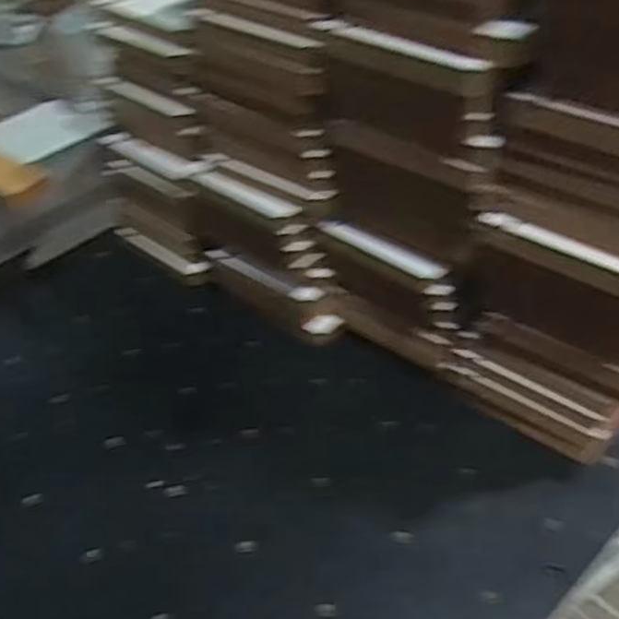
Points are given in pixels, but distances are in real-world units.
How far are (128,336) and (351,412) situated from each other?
0.754 ft

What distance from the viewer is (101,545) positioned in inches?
19.62

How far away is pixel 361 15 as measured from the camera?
1.744ft

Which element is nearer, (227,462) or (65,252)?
(227,462)

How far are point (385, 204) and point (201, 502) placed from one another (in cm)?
26.4

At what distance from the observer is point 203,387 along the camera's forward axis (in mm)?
632

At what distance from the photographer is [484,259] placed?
568mm

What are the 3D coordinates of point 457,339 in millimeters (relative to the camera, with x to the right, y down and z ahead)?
(115, 29, 610)

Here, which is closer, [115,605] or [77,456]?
[115,605]

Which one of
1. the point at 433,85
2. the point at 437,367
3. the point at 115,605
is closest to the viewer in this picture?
the point at 115,605

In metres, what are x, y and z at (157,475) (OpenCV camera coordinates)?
(-0.120, 0.131, 0.556)

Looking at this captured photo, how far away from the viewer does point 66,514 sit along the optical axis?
522 mm

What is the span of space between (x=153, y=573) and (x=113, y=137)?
45.4cm

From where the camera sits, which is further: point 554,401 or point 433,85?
point 554,401

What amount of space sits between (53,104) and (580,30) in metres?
0.541

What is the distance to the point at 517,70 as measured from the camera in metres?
0.484

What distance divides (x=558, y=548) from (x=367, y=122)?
12.84 inches

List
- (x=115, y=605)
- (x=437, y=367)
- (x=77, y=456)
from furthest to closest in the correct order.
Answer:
(x=437, y=367), (x=77, y=456), (x=115, y=605)

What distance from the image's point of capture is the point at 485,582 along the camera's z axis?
1.599ft

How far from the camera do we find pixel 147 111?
28.46 inches

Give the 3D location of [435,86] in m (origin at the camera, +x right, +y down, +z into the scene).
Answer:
(0.074, -0.130, 0.508)

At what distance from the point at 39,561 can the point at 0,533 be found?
0.042 m

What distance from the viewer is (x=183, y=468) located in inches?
22.13
